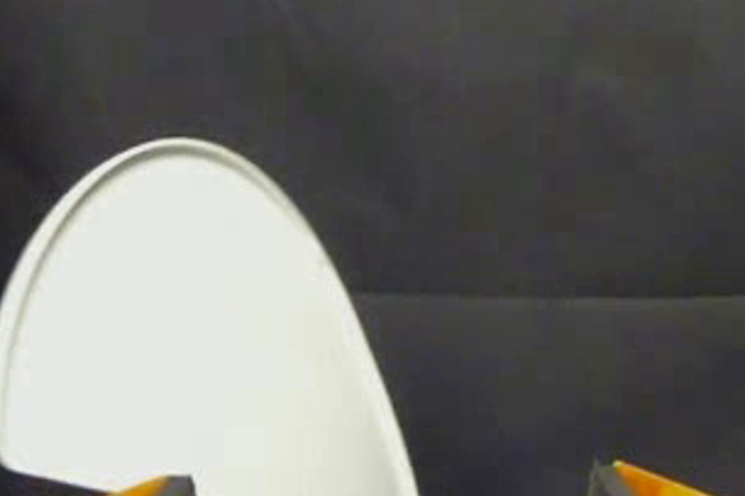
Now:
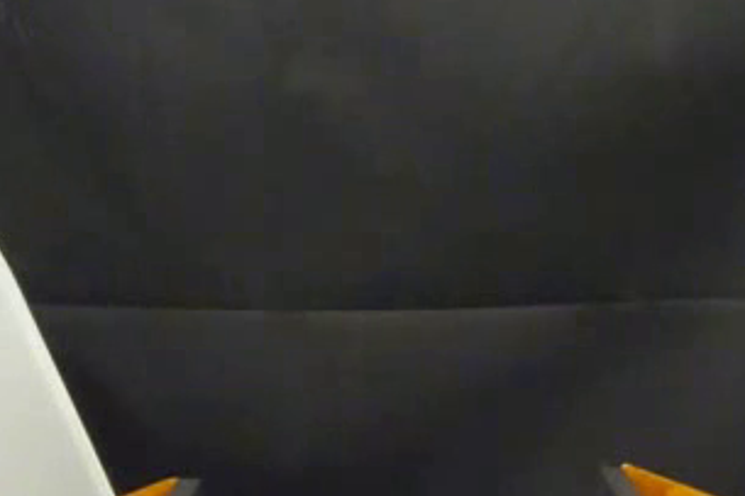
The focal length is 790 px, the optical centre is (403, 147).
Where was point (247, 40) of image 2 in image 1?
[541, 36]
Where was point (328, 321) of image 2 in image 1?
[587, 309]
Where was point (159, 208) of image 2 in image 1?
[434, 199]
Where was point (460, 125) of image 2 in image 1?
[735, 133]
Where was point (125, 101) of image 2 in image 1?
[406, 90]
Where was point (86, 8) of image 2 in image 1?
out of view
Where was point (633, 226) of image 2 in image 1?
out of view
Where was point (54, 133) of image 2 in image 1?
[323, 119]
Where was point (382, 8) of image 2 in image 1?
[676, 15]
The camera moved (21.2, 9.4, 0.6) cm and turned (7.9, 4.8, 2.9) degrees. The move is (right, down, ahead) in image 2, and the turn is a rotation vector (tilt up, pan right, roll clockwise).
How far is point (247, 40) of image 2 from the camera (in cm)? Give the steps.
In image 1: (541, 36)
Lens distortion: too large to triangulate
Depth by eye: about 73.5 cm
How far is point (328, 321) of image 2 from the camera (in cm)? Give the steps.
In image 1: (587, 309)
Lens distortion: too large to triangulate
Depth by eye: about 76.3 cm
